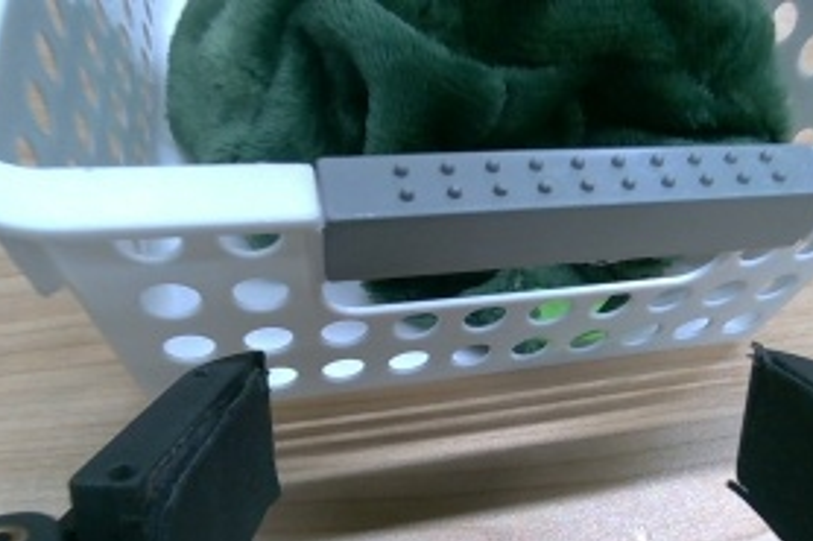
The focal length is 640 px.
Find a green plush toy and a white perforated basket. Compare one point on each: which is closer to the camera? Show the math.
Green plush toy: pixel (311, 80), depth ≈ 13.6 cm
White perforated basket: pixel (133, 226), depth ≈ 7.7 cm
Depths: 7.7 < 13.6
Closer: white perforated basket
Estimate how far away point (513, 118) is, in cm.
14.2
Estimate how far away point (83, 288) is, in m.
0.094
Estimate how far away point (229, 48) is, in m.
0.138
